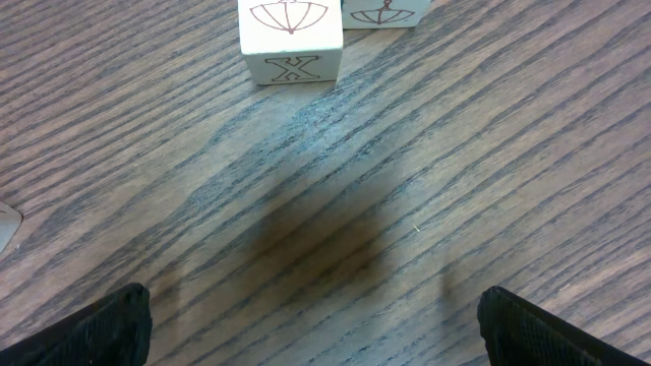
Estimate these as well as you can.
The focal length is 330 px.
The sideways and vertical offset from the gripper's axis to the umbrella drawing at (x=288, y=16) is 0.4 inches to the left and 2.9 inches up.
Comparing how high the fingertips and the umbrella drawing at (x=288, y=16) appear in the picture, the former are lower.
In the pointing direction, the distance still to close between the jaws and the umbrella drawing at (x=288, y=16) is 1.3 inches.
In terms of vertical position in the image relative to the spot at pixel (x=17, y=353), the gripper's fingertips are further up.
